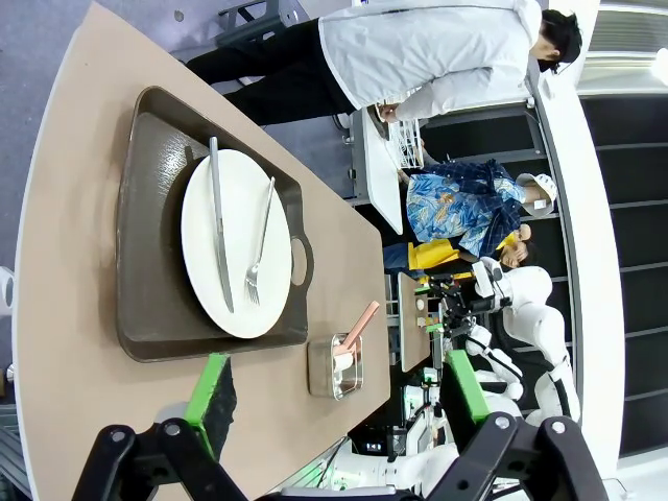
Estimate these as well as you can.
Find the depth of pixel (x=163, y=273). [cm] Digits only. 38.3
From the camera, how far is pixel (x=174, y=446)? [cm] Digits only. 8.7
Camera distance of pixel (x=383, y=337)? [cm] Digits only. 123.1
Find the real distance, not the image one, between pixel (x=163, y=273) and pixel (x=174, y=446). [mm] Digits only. 329
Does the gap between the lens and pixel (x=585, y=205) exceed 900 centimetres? No.
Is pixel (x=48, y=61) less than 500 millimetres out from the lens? No.
